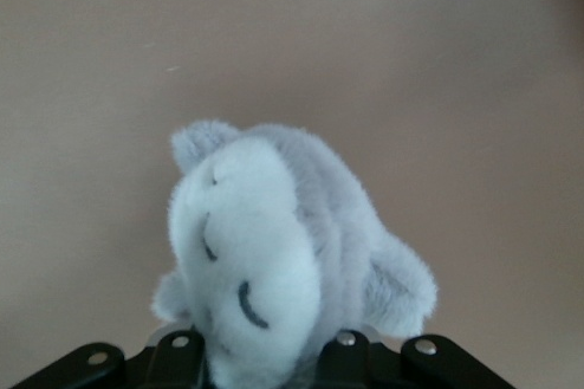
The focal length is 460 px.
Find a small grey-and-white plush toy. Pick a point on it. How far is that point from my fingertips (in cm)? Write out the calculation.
Where the fingertips would meet: pixel (266, 302), depth ≈ 16.4 cm
Small grey-and-white plush toy: pixel (290, 260), depth ≈ 11.5 cm
Ahead = object depth - fingertip depth = 11.5 - 16.4 = -4.9 cm
Right of the fingertips ≈ 0.9 cm
Down from the fingertips ≈ -2.8 cm
Total distance = √(ahead² + right² + down²) = √((-4.9)² + 0.9² + (-2.8)²) = 5.7 cm
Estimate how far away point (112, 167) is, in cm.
37.2
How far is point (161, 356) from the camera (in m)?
0.110
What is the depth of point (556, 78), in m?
0.339
